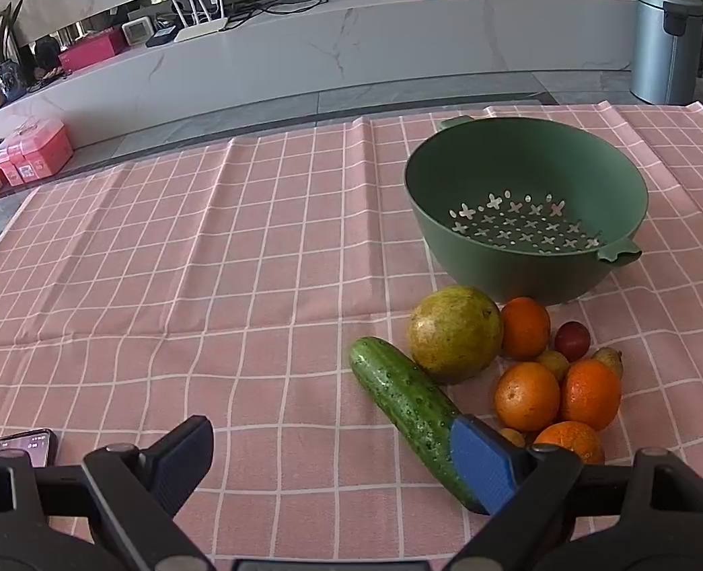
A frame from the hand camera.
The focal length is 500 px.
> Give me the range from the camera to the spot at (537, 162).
17 in, roughly.
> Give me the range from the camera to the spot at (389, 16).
60 in, roughly.
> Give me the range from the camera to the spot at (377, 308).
16 in, roughly.
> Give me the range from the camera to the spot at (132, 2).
65 in, roughly.
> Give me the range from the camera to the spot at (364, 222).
19 in, roughly.
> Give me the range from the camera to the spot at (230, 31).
61 in, roughly.
